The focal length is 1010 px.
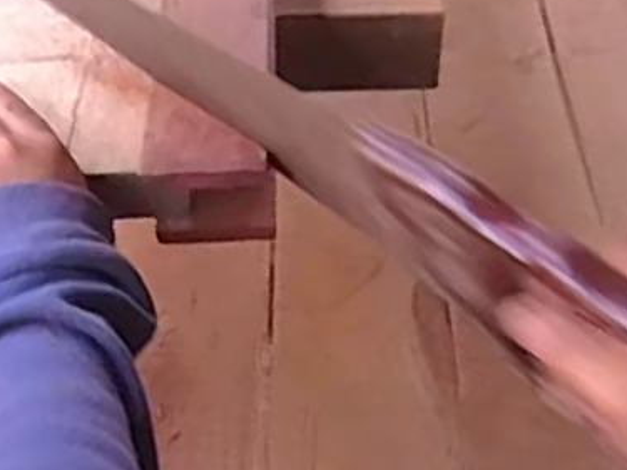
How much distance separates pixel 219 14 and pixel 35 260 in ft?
0.752

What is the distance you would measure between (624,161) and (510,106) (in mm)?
155

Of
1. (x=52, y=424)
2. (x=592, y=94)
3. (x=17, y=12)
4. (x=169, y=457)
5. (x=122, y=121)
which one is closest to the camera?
(x=52, y=424)

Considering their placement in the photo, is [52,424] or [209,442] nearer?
[52,424]

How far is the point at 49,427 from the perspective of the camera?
35.0 cm

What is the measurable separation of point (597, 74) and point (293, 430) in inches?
25.34

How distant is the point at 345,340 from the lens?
3.496 ft

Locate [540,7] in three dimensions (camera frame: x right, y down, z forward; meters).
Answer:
(0.318, -0.318, 1.426)

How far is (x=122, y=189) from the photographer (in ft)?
1.740

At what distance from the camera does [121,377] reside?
1.346 ft

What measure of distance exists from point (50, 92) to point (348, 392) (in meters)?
0.548

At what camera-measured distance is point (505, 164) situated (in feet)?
3.868

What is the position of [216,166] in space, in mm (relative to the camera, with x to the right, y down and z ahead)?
(-49, -34, 504)

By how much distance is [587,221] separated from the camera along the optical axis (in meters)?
1.125

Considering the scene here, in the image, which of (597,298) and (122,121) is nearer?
(597,298)

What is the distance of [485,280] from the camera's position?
42.0 centimetres

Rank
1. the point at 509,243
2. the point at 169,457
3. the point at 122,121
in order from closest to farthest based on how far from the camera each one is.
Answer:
the point at 509,243
the point at 122,121
the point at 169,457

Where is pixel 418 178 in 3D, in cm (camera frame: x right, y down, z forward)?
(4.2, -2.3, 40.8)

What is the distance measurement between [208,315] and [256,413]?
13.9 centimetres

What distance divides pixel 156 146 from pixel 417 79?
27.5 centimetres

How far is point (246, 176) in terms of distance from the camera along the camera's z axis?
0.506 meters

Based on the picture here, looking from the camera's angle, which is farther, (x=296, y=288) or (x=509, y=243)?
(x=296, y=288)

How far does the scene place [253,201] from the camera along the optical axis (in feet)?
1.764
